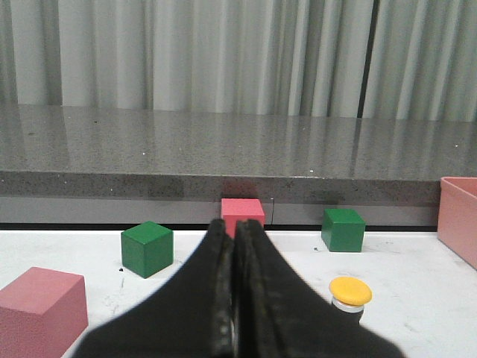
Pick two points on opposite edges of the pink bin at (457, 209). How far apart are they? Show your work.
Physical size ≈ 12.1 cm
Opposite edges: (457, 177), (457, 253)
Size in pixels = 253 - 177 = 76 px
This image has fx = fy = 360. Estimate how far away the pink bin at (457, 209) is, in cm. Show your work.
Distance = focal length * physical size / size in pixels = 360 * 12.1 / 76 = 57.3 cm
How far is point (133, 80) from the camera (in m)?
1.156
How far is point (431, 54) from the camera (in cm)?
120.3
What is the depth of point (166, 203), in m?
0.581
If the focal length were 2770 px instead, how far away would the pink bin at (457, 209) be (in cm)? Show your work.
Distance = focal length * physical size / size in pixels = 2770 * 12.1 / 76 = 441.0 cm
